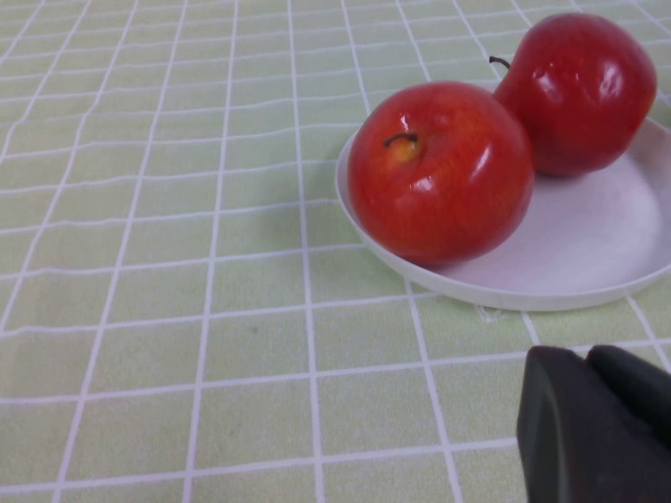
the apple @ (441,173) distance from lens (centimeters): 26
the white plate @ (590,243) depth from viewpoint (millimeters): 316
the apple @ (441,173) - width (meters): 0.08
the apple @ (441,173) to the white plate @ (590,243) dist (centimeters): 10
